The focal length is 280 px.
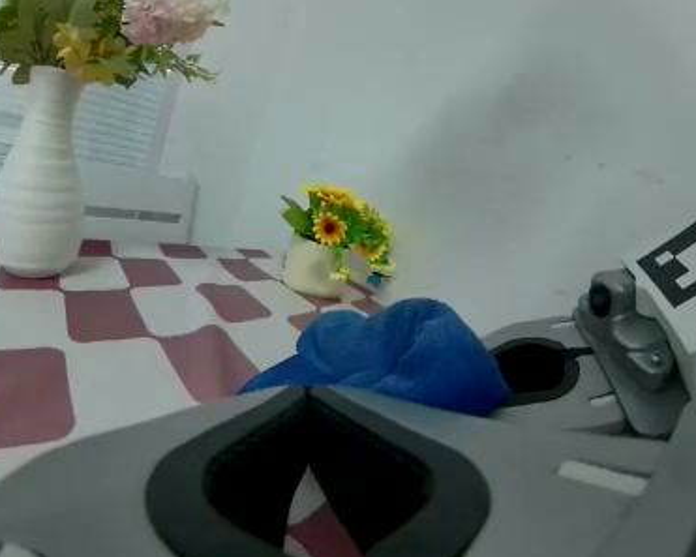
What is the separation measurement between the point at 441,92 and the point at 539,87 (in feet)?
0.52

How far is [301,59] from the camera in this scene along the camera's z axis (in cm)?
62.1

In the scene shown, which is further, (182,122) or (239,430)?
(182,122)

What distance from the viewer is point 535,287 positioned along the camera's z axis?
0.37 meters

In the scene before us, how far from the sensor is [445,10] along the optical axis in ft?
1.29

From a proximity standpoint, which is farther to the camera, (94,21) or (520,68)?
(520,68)

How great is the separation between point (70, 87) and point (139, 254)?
0.22m

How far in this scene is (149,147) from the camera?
21.49 inches

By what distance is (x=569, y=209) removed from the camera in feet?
1.10

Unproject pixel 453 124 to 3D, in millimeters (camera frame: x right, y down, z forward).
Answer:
(179, -247, 419)

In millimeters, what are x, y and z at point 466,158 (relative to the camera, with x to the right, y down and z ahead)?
(190, -184, 413)

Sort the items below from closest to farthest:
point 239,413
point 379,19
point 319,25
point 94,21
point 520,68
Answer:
point 239,413 → point 94,21 → point 520,68 → point 379,19 → point 319,25

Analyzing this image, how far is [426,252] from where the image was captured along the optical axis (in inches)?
18.23

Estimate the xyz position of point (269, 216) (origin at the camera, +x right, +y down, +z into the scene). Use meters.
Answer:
(-0.205, -0.162, 0.707)

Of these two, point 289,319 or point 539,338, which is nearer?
point 539,338

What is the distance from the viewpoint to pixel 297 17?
2.037 ft

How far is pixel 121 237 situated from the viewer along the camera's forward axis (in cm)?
55.7

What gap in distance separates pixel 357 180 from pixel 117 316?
18.34 inches

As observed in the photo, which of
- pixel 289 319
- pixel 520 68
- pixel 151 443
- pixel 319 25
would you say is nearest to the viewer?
pixel 151 443

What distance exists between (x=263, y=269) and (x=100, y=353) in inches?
11.52

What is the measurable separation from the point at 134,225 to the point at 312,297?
1.746 feet

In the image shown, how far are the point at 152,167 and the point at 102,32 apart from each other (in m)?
0.55

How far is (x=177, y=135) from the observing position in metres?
0.58
